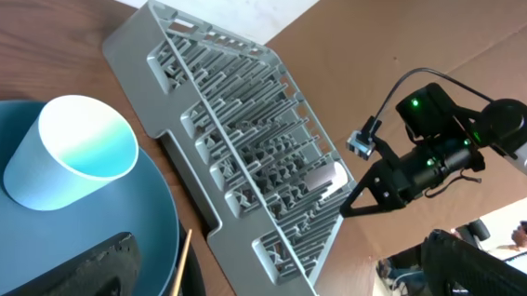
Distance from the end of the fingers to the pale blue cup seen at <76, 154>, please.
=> 0.267 metres
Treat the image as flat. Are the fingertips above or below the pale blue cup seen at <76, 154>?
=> below
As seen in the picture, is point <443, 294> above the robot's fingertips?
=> no
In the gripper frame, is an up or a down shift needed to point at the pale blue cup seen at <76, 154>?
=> down
